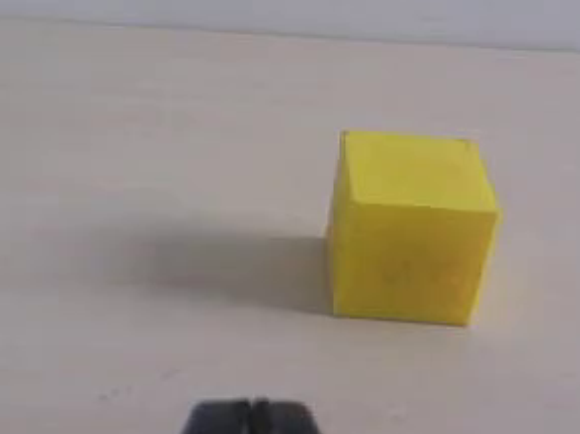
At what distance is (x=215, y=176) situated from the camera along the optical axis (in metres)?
0.517

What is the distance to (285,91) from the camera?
0.606 metres

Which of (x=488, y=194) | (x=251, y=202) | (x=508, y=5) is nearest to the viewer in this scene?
(x=488, y=194)

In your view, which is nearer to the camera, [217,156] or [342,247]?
[342,247]

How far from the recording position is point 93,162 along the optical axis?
517 mm

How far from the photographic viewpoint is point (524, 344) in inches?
16.78

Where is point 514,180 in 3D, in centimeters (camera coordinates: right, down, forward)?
(12.0, -2.0, 54.0)

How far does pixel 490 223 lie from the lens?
403 millimetres

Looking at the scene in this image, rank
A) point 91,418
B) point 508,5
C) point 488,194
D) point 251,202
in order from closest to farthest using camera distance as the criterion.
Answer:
point 91,418
point 488,194
point 251,202
point 508,5

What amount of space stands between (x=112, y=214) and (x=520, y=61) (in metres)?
0.326

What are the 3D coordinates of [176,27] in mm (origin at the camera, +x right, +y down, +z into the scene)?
(-77, -130, 675)

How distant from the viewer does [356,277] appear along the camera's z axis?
420 mm

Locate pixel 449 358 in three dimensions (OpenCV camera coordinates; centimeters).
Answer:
(6.6, 5.8, 41.4)

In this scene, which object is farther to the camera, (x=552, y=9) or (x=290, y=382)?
(x=552, y=9)

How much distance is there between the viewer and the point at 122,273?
440 mm

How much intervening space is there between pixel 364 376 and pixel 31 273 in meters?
0.153

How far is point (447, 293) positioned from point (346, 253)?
0.047m

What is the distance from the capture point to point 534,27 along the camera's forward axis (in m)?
0.687

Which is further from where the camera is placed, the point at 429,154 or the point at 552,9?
the point at 552,9

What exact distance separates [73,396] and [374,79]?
1.078 feet

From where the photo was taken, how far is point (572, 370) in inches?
16.31

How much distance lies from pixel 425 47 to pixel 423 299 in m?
0.297

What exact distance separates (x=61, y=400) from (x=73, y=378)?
0.013 meters
